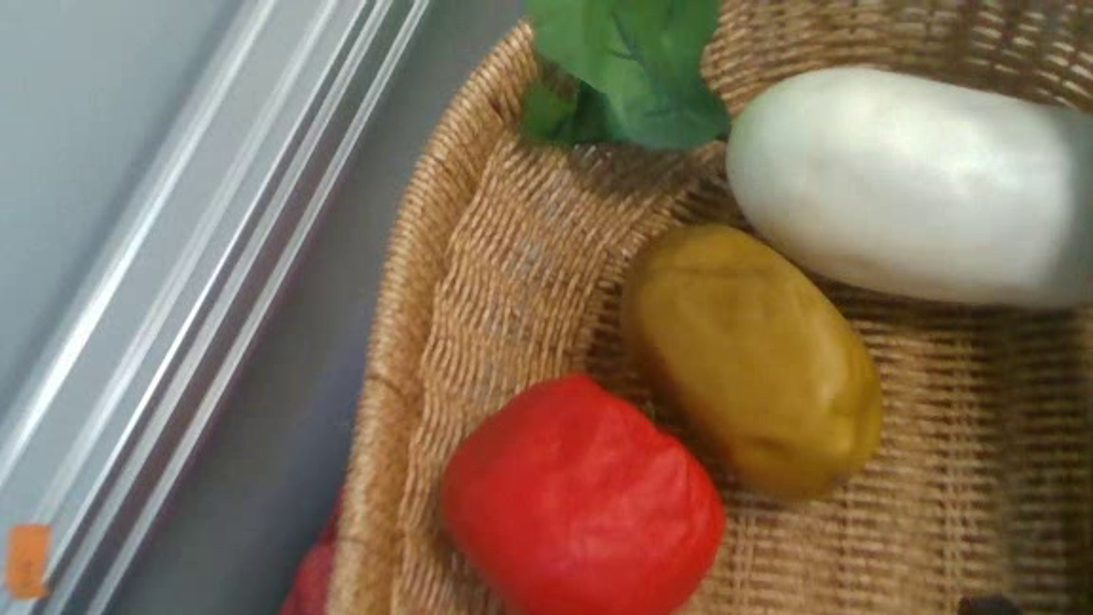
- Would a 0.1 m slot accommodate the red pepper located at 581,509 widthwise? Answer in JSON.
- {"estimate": true}
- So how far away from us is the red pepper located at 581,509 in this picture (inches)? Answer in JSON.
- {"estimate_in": 11.6}
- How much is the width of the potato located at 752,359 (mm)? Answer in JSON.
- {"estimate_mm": 50}
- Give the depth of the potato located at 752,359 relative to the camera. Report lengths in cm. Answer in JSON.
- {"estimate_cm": 30.7}
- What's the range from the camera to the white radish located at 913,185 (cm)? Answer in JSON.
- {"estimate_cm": 31.2}
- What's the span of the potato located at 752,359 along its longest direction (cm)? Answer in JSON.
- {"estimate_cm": 8.9}
